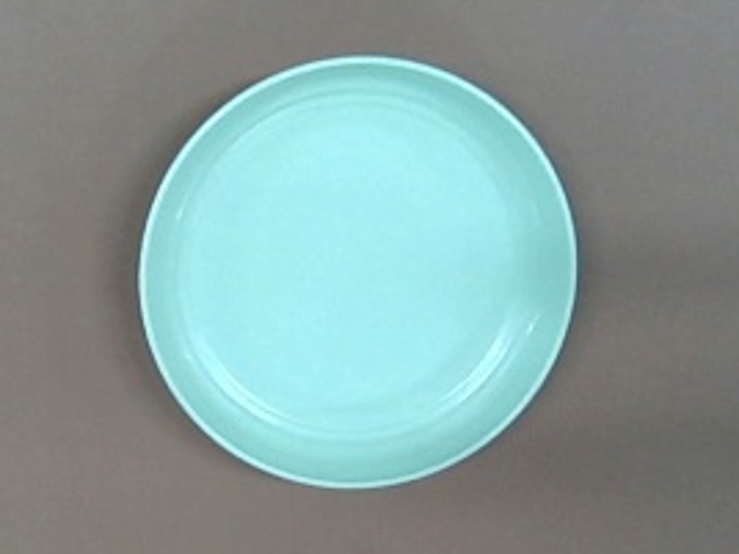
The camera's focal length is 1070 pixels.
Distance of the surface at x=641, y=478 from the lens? 55.2 centimetres
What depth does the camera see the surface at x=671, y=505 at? 55.7 centimetres
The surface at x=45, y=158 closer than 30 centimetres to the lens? nope
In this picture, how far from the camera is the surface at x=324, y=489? 53.4 centimetres
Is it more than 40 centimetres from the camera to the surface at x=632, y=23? yep
